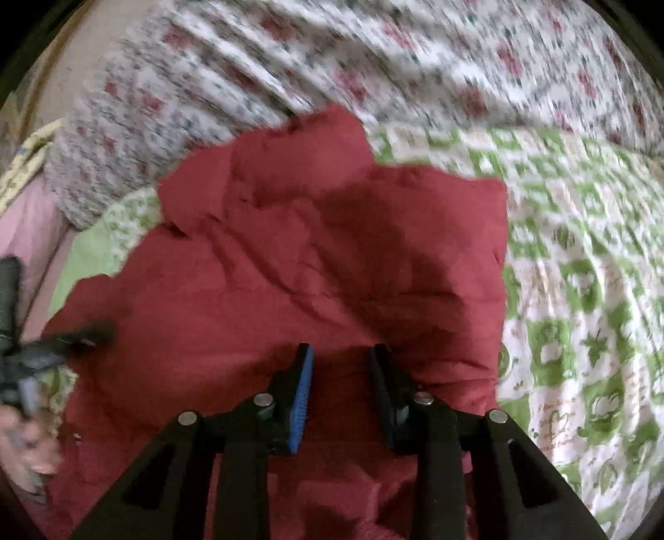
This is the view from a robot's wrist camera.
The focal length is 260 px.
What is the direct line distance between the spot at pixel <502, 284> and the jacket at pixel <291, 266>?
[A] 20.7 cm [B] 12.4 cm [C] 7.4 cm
[B]
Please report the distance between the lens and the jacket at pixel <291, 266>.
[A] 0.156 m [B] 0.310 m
[A]
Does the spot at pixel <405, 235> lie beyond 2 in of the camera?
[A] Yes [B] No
[A]
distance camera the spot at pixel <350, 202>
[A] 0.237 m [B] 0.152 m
[B]
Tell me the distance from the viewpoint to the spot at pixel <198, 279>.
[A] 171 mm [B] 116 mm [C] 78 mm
[A]
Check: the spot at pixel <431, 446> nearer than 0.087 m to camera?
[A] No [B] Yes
[B]
